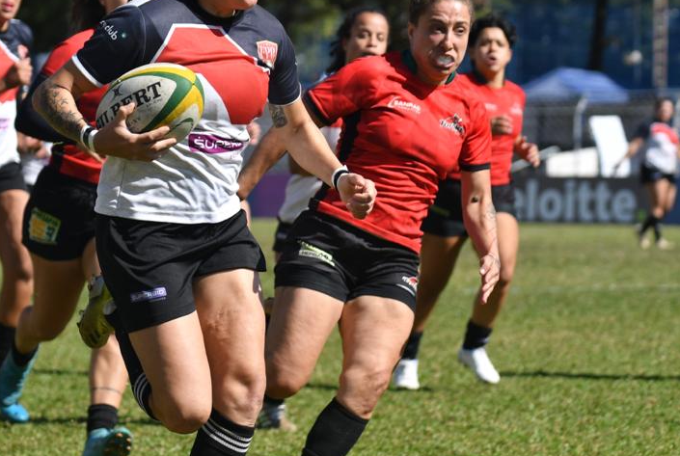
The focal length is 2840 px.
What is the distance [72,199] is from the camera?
13517 mm

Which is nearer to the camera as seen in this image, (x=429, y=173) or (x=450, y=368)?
(x=429, y=173)

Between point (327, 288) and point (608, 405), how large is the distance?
18.4 feet

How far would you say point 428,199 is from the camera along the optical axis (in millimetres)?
12088

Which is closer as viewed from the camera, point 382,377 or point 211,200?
point 211,200

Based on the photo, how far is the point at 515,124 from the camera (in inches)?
719

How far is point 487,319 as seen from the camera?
1823 cm

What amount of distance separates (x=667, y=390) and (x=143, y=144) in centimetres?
928

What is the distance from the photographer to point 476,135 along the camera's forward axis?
12.2 m

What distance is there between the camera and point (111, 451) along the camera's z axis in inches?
475

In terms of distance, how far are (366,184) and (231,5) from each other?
939mm

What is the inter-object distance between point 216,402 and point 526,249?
33873mm

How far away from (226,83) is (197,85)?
354mm

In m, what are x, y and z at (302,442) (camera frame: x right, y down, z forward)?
(-0.19, 1.08, 14.38)

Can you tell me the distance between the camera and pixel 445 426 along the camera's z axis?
15303mm

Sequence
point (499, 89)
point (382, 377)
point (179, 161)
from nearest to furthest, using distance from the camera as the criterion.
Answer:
point (179, 161)
point (382, 377)
point (499, 89)

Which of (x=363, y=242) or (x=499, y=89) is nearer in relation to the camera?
(x=363, y=242)

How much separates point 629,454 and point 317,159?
154 inches

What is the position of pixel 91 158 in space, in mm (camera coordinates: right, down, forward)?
(-1179, -329, 13456)

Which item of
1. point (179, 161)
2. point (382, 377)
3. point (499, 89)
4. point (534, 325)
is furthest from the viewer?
point (534, 325)

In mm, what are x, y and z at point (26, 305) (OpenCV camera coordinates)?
(-1823, 449, 16515)

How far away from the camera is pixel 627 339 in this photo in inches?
882

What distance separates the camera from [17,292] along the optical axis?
16280mm
